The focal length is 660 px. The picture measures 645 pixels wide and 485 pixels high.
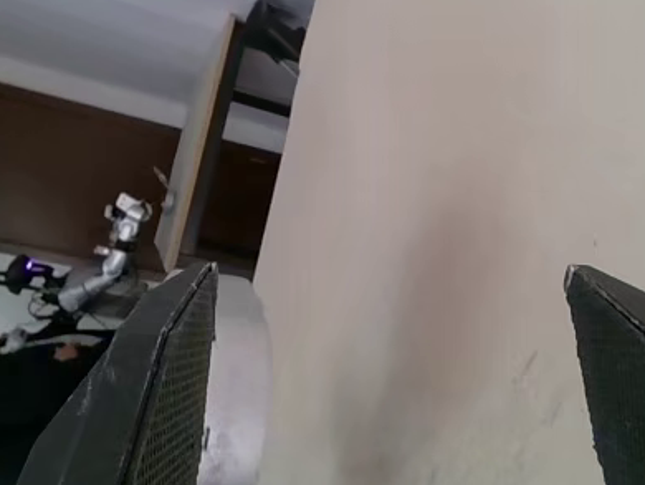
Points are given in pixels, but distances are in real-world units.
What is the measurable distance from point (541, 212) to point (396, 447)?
13.0 centimetres

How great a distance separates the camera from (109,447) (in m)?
0.068

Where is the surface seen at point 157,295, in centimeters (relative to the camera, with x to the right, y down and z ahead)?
(-2.3, 0.7, 9.4)

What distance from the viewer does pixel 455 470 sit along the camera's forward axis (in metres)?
0.253

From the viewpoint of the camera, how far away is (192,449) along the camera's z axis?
0.089 meters

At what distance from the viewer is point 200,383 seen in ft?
0.314

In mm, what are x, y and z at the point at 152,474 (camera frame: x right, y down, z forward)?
(-18, 25, 73)

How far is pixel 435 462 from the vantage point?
0.268m

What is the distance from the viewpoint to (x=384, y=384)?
32.7 cm

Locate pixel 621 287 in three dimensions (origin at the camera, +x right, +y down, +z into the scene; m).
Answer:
(0.044, 0.006, 0.096)

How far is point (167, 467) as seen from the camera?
3.09 inches

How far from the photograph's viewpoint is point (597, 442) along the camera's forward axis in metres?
0.098

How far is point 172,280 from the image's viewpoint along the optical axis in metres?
0.099
